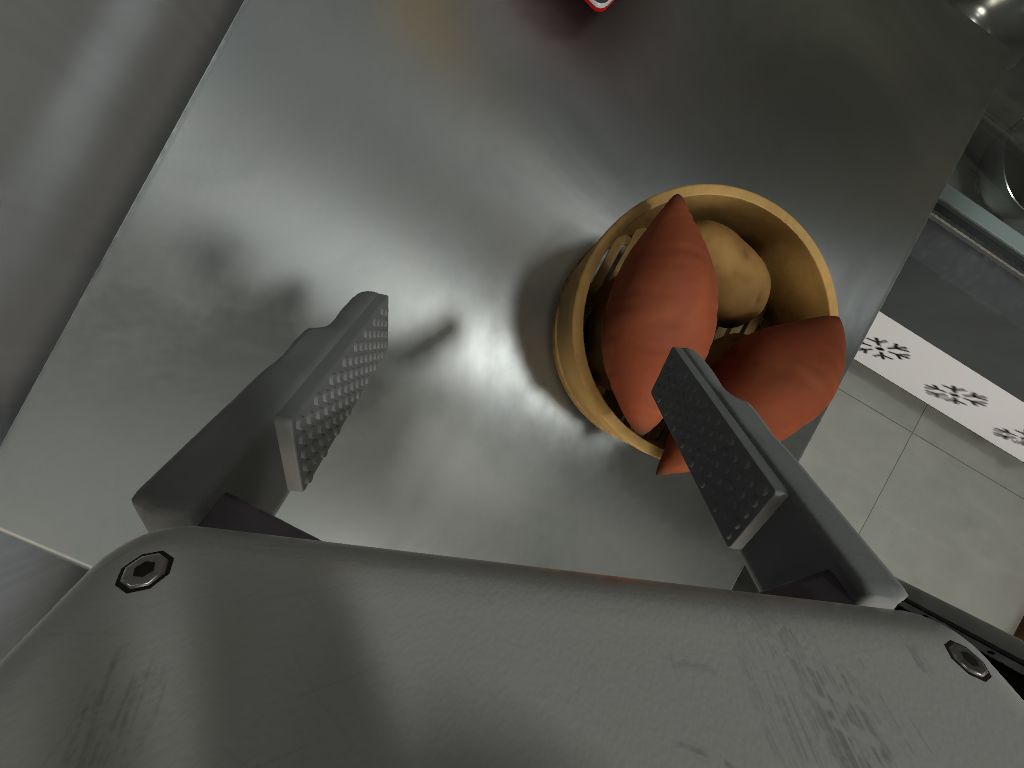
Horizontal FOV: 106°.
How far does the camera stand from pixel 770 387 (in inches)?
8.76

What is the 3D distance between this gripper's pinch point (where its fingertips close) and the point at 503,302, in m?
0.192

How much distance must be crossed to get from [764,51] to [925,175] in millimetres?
192

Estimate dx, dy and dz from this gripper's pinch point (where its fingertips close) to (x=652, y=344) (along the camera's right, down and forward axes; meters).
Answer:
(0.070, -0.008, 0.065)

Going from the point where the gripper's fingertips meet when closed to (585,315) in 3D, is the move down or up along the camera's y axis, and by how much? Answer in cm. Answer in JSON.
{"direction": "up", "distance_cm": 4.6}

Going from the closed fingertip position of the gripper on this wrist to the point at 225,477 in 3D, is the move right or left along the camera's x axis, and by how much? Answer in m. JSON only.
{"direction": "left", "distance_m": 0.054}

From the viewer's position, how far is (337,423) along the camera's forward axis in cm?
10.4

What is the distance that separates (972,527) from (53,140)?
2238 mm

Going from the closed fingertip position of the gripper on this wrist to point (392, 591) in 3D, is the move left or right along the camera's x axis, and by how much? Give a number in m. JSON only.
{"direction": "left", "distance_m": 0.019}

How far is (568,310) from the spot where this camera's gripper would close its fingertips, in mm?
150

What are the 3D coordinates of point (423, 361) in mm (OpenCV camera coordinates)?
(-74, -19, 324)

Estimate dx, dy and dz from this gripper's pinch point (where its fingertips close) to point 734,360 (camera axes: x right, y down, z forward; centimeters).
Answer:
(13.2, -0.1, 9.5)

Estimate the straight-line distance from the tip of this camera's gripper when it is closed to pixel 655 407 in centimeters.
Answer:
10.9

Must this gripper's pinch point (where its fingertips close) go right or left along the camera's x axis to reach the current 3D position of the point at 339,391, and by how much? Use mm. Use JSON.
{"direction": "left", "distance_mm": 51}

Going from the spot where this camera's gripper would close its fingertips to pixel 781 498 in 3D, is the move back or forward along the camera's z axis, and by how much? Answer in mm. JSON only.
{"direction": "back", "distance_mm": 58}

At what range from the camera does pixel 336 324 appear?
11.0cm

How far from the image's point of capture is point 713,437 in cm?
11.2

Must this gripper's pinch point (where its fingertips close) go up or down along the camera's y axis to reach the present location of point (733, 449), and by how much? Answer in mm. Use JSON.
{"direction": "down", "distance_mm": 31}

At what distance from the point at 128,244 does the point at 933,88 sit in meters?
0.711

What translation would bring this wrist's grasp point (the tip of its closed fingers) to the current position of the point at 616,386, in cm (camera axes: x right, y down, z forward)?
(5.6, 1.5, 8.6)
